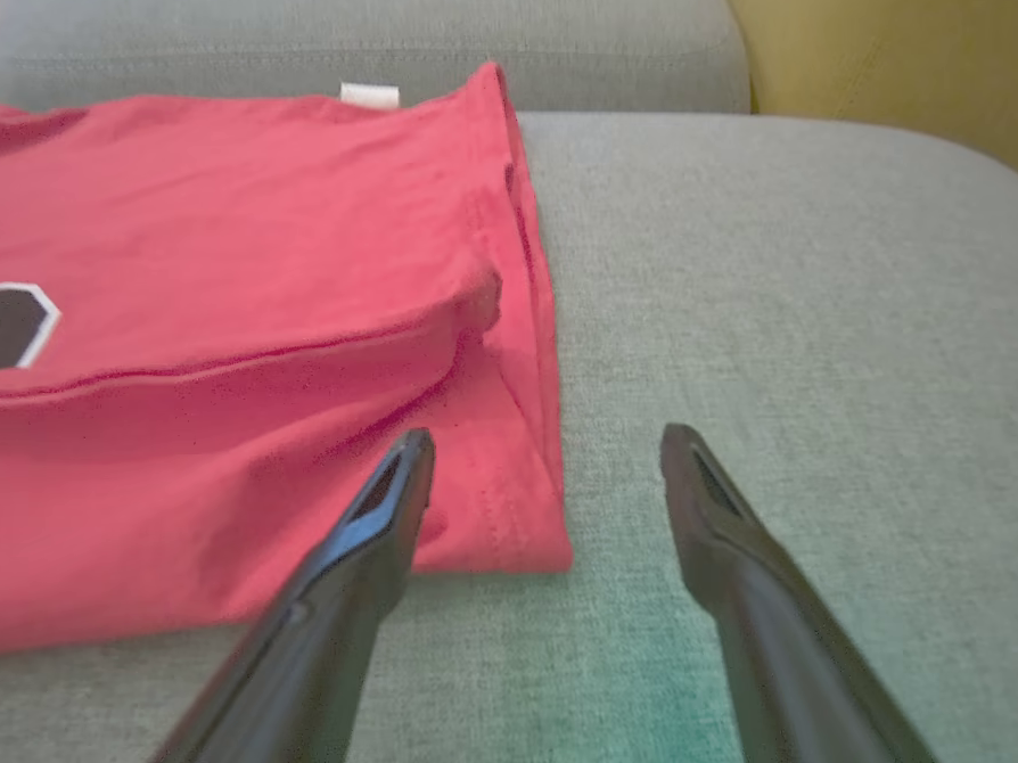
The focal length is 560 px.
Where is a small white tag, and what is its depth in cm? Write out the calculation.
Pixel: (374, 96)
Edges: (341, 94), (399, 98)
Apparent size = sqrt((399 - 341)^2 + (98 - 94)^2) = 58 px
Real size: about 2.7 cm
Depth = focal length * real size / apparent size = 560 * 2.7 / 58 = 26.1 cm
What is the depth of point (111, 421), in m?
0.133
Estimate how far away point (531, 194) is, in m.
0.211
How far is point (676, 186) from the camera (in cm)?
23.0
